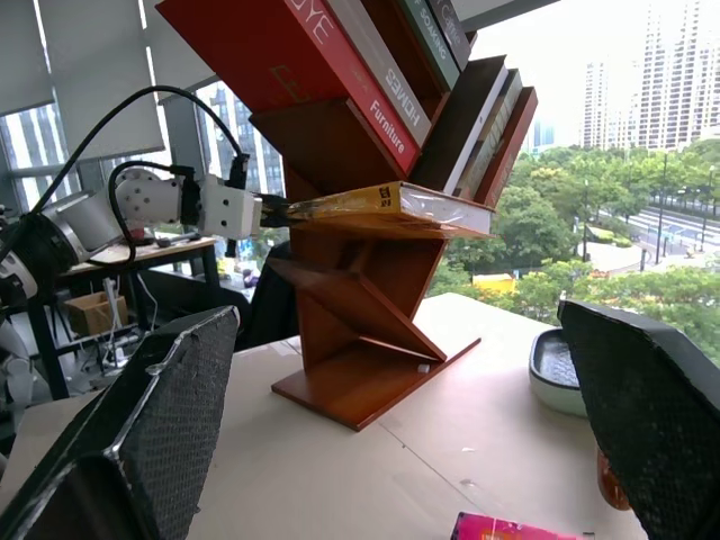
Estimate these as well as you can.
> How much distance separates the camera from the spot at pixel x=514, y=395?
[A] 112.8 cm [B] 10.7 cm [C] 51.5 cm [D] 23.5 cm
[C]
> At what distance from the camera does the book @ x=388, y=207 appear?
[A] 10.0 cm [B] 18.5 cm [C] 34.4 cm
[C]
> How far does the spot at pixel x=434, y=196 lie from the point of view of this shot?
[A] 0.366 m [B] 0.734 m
[A]
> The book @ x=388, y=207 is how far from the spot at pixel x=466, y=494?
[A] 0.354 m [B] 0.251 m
[B]
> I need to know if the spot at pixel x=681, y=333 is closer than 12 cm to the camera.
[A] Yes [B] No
[A]
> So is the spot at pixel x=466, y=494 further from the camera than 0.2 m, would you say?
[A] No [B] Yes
[B]
